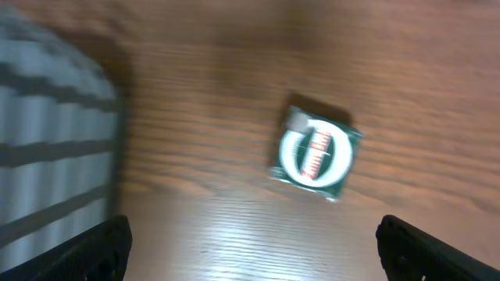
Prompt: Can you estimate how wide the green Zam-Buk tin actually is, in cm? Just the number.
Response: 6.2

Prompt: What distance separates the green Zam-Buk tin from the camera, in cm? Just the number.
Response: 21.1

